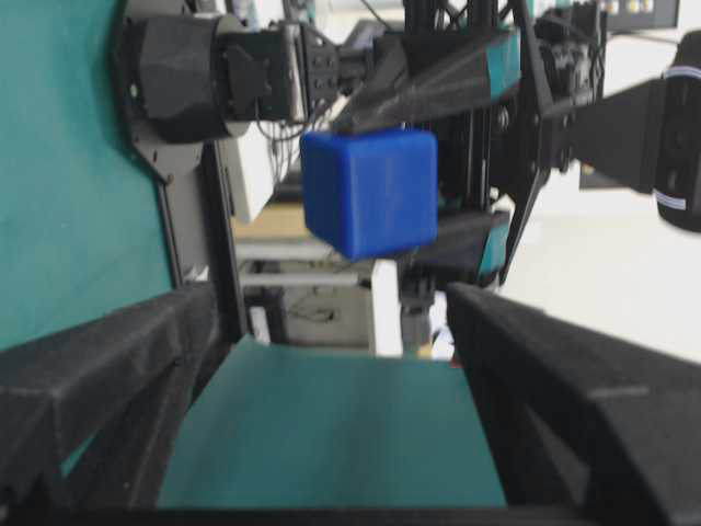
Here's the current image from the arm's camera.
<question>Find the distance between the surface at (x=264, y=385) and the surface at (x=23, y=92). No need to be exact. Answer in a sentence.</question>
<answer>That's roughly 0.42 metres.</answer>
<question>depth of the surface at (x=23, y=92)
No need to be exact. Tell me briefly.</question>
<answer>Looks like 0.52 metres.</answer>
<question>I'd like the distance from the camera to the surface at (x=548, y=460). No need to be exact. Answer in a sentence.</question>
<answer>It's roughly 0.12 metres from the lens.</answer>
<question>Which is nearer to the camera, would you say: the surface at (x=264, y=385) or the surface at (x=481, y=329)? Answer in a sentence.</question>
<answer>It looks like the surface at (x=481, y=329) is nearer.</answer>
